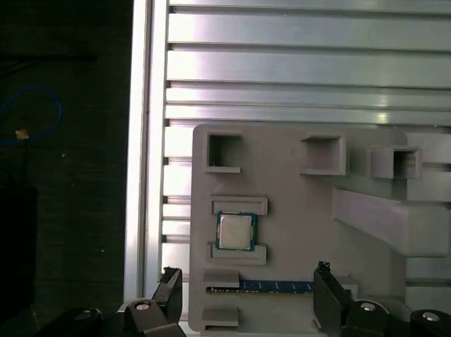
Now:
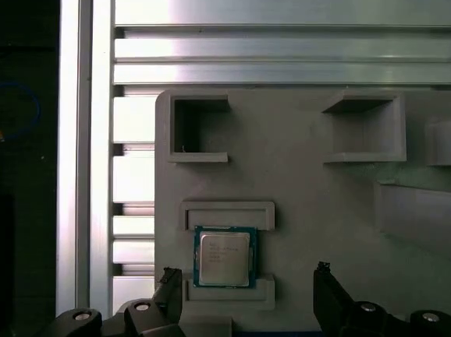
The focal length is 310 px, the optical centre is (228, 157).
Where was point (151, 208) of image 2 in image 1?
[187, 199]
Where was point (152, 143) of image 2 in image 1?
[190, 157]
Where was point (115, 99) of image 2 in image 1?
[165, 128]
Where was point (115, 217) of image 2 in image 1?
[164, 205]
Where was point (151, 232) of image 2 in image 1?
[188, 215]
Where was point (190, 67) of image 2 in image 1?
[215, 108]
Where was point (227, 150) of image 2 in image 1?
[240, 165]
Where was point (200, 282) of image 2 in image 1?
[220, 246]
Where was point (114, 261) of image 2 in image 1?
[163, 233]
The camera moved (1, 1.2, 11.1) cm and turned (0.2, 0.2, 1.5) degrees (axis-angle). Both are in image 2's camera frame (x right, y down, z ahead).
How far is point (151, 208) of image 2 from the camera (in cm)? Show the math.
Same point in image 1: (187, 199)
Lens distortion: small
Corrected for the turn = (187, 199) rotated by (-0.2, -0.2, -1.5) degrees = (187, 201)
Parallax in x = 187 - 151 = 36 px
Pixels from centre = 187 - 228 = -41 px
Depth = (focal length * move right - pixels from centre * move ahead) / parallax = (310 * 1 - (-41) * 11.1) / 36 = (310 - (-455.1)) / 36 = 765.1 / 36 = 21.3 cm
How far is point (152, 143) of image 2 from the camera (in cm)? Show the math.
Same point in image 1: (190, 157)
Lens distortion: small
Corrected for the turn = (190, 157) rotated by (-0.2, -0.2, -1.5) degrees = (189, 159)
Parallax in x = 189 - 152 = 37 px
Pixels from centre = 189 - 228 = -39 px
Depth = (focal length * move right - pixels from centre * move ahead) / parallax = (310 * 1 - (-39) * 11.1) / 37 = (310 - (-432.9)) / 37 = 742.9 / 37 = 20.1 cm
